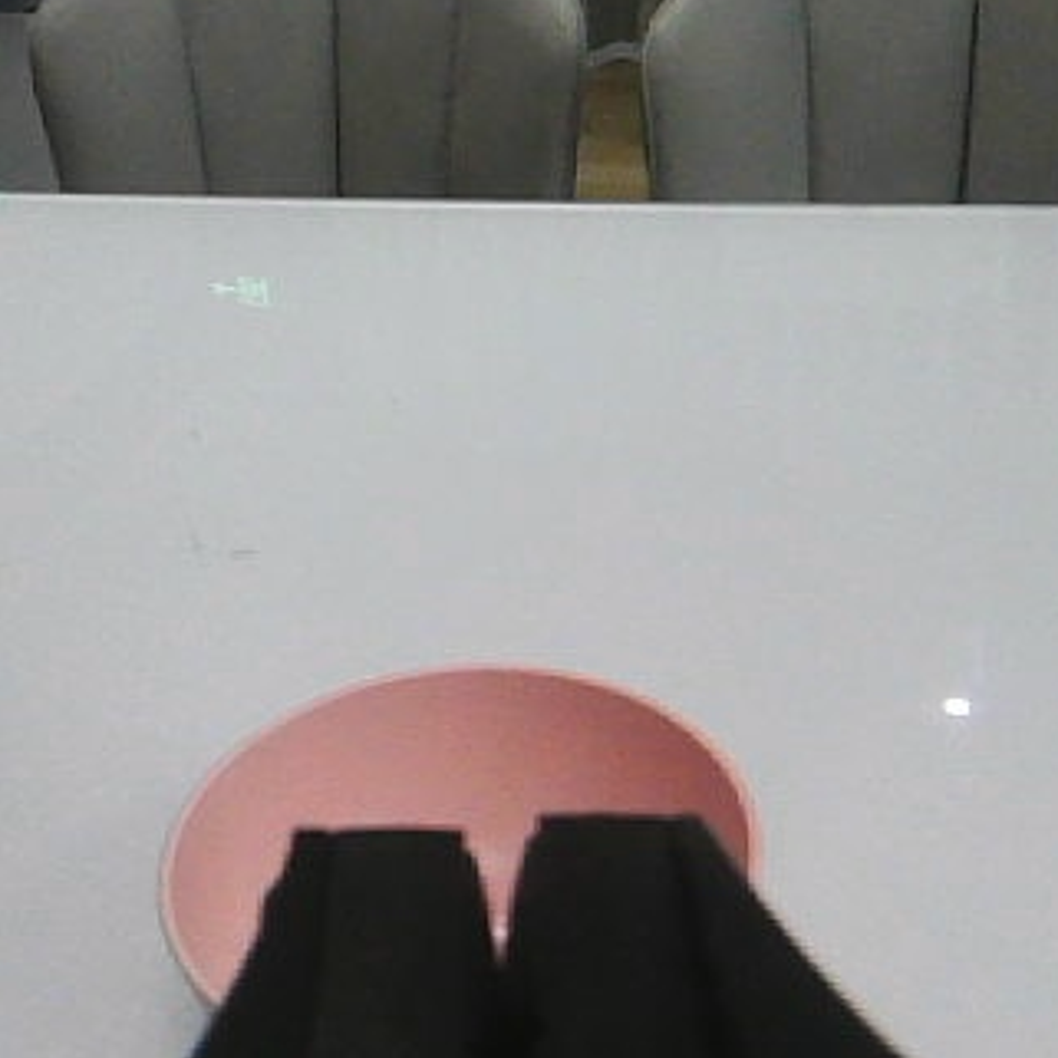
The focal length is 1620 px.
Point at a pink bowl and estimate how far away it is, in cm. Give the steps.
Position in the image: (482, 753)
Edges: (167, 868), (714, 749)
Size in the image = sqrt((714 - 167)**2 + (868 - 749)**2) = 560 px
Real size ~ 13.5 cm
Distance = focal length * real size / size in the image = 1620 * 13.5 / 560 = 39.1 cm
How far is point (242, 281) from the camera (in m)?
0.853
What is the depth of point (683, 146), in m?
1.210
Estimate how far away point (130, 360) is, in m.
0.775
